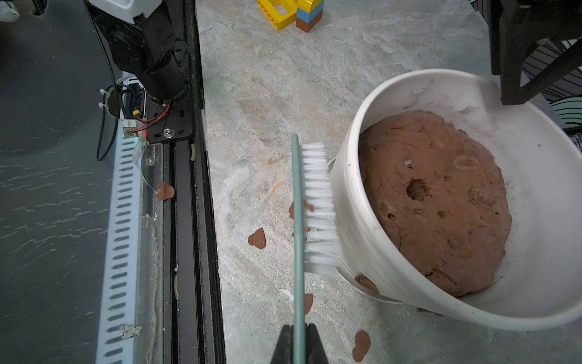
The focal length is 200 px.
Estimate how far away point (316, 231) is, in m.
0.097
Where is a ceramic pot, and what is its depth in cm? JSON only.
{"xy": [352, 220], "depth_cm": 13.7}
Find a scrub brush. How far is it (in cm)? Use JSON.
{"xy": [317, 208], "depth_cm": 10.1}
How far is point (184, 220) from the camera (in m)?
0.281
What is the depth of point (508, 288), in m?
0.155
